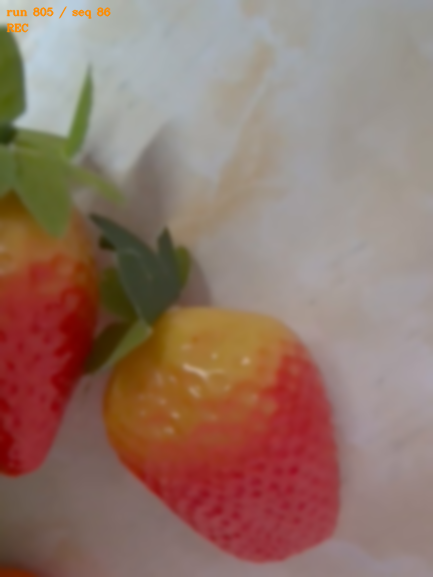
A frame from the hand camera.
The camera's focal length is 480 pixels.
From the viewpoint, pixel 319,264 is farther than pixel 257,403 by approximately 2.8 cm.
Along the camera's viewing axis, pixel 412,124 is 10.7 cm out.
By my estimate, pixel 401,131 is 10.7 cm from the camera.
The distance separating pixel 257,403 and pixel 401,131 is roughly 5.9 cm.
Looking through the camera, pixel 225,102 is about 10.7 cm away.
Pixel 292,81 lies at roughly 10.7 cm from the camera.
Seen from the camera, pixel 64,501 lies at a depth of 11.2 cm.
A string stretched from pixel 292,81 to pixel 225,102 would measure 1.2 cm.
